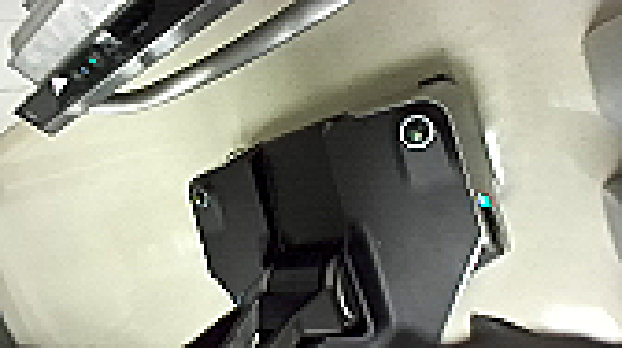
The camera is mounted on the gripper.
- Depth of the spot at (x=261, y=183) minus depth of the spot at (x=446, y=190)? I need it in cm. Answer in JSON.
- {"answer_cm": 20.3}
- How far do you reckon the spot at (x=446, y=190) is from the spot at (x=283, y=157)? I need it in cm. Answer in JSON.
- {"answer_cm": 35.8}
- Give me the depth of the spot at (x=564, y=235). I need it in cm. Answer in JSON.
- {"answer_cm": 74.3}
- What distance is there between the spot at (x=564, y=235) and the spot at (x=579, y=279)? I need it in cm. Answer in JSON.
- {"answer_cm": 11.0}
